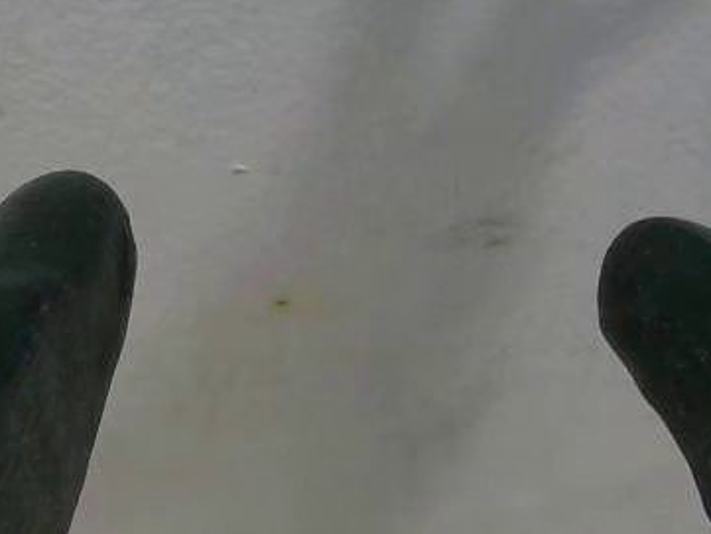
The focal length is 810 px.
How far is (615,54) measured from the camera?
8.55 inches

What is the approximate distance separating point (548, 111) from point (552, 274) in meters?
0.06

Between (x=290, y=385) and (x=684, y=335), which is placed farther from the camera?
(x=290, y=385)

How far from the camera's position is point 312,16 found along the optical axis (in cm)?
21.0

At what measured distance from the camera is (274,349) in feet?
0.97

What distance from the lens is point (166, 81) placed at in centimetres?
22.2

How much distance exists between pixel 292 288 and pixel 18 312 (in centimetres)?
20.7

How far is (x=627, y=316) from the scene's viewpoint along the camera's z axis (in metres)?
0.10

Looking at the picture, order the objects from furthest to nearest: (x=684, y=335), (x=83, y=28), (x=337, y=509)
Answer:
(x=337, y=509), (x=83, y=28), (x=684, y=335)

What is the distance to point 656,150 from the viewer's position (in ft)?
0.78

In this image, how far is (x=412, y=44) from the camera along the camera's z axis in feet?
0.71

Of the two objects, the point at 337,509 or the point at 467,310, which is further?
the point at 337,509

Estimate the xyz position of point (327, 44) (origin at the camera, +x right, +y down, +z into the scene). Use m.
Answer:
(-0.008, -0.061, 0.215)

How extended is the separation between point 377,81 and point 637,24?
0.234 feet

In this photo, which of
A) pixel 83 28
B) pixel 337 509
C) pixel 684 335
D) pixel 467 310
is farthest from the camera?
pixel 337 509

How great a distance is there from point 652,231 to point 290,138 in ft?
0.50

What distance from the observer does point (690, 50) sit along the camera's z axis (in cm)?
21.6

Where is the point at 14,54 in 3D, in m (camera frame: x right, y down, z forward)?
(-0.095, -0.059, 0.216)

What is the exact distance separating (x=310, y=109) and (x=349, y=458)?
166 mm

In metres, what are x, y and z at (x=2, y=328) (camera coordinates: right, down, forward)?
(-0.030, 0.005, 0.067)

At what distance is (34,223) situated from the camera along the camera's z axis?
0.277 feet

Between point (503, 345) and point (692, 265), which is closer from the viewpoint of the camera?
point (692, 265)
